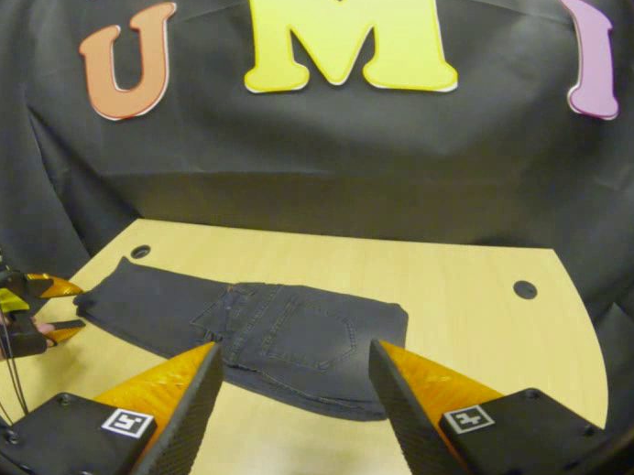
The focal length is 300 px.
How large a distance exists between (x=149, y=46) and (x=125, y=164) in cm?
32.9

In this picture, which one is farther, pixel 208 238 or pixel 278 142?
pixel 208 238

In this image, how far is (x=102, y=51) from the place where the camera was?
0.388 m

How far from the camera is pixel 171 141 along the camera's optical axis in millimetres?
528

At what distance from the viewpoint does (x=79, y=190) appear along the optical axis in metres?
0.645

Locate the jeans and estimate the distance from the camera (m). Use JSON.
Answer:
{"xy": [256, 336], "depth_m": 0.394}

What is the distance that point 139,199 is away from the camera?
2.195 ft

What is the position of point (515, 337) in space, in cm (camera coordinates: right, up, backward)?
(34.2, -19.4, -39.2)

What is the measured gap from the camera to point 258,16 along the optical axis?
0.350 meters

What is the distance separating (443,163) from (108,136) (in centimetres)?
73.5

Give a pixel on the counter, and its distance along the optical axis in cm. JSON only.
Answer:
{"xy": [485, 321], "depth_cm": 43.2}

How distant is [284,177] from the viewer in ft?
1.801

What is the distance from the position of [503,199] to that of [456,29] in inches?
14.54

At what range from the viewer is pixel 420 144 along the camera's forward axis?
0.459 metres

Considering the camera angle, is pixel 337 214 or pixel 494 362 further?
pixel 337 214

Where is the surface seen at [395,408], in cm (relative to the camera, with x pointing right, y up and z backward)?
(3.5, -8.3, -10.3)

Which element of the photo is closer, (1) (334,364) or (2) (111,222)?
(1) (334,364)

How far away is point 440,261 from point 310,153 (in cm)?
35.8

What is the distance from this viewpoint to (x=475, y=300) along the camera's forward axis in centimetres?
47.5
